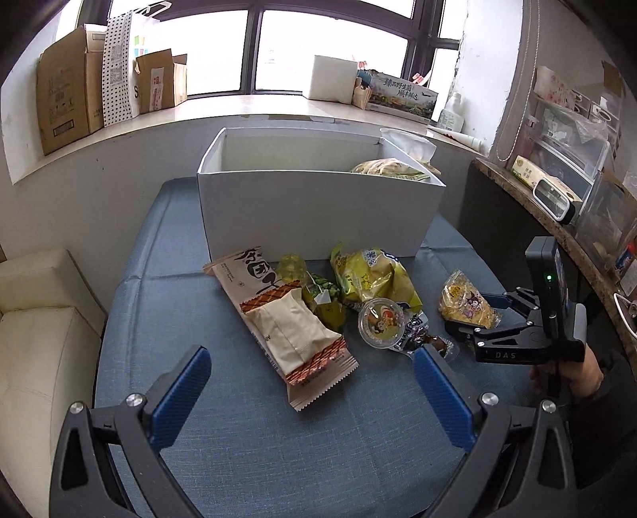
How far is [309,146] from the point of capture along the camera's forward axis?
38.5 centimetres

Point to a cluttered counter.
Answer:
(555, 226)

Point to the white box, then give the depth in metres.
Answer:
[318,210], 0.256 metres

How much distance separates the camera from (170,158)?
0.407 metres

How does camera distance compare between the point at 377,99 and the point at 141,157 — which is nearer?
the point at 141,157

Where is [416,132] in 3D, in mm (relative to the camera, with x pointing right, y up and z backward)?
(270, 382, -527)

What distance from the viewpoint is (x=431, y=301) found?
28.9cm

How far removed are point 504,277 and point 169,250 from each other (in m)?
1.468

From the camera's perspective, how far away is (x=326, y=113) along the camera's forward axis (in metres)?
0.479

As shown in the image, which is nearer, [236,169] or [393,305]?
[393,305]

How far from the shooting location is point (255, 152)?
0.374 meters

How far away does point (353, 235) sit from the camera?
0.960 feet

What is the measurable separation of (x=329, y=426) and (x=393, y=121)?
0.746m

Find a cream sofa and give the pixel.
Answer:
(36, 339)

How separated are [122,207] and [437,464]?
2.362 ft

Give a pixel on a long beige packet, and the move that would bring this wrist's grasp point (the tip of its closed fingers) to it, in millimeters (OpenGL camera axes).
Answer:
[243, 277], offset (-74, 33, -115)

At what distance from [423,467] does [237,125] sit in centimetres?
59.1

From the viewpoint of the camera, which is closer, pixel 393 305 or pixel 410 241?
pixel 393 305

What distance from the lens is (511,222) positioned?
86.6 cm

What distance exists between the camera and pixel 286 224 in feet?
0.857

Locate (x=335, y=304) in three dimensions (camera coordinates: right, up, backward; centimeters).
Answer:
(1.9, -2.5, -21.8)
